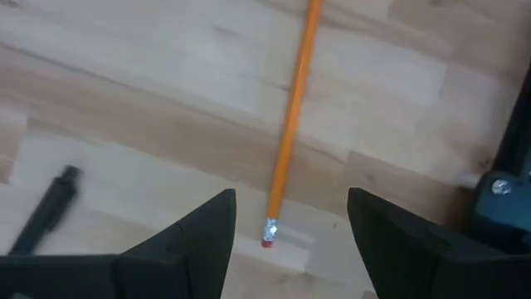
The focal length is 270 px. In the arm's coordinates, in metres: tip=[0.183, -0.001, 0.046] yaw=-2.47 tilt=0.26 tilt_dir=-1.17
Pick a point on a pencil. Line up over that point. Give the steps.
Pencil: at (289, 131)
Spot straight below the gripper: (276, 170)
Error right in the picture ≈ 0.009 m
Error up in the picture ≈ 0.024 m
Picture right, in the arm's axes = (cos(yaw), sin(yaw)) = (cos(-2.47), sin(-2.47)) = (-0.783, -0.622)
Picture up, in the arm's axes = (-sin(yaw), cos(yaw)) = (0.622, -0.783)
Move = error right · picture right + error up · picture up = 0.009 · (-0.783, -0.622) + 0.024 · (0.622, -0.783) = (0.008, -0.024) m
New position = tip + move = (0.183, -0.001) + (0.008, -0.024) = (0.191, -0.025) m
Distance to move = √(0.008² + (-0.024)²) = 0.025 m
Lined up before the move (within 0.02 m)? 0.025 ≥ 0.02, so no
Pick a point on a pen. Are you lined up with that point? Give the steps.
Pen: at (41, 210)
Spot straight below the gripper: (276, 170)
Error right in the picture ≈ -0.139 m
Error up in the picture ≈ -0.022 m
Picture right, in the arm's axes = (cos(yaw), sin(yaw)) = (cos(-2.47), sin(-2.47)) = (-0.783, -0.622)
Picture up, in the arm's axes = (-sin(yaw), cos(yaw)) = (0.622, -0.783)
Move = error right · picture right + error up · picture up = -0.139 · (-0.783, -0.622) + (-0.022) · (0.622, -0.783) = (0.095, 0.104) m
New position = tip + move = (0.183, -0.001) + (0.095, 0.104) = (0.278, 0.103) m
Distance to move = √(0.095² + 0.104²) = 0.141 m
Lined up (within 0.02 m)? 0.141 ≥ 0.02, so no
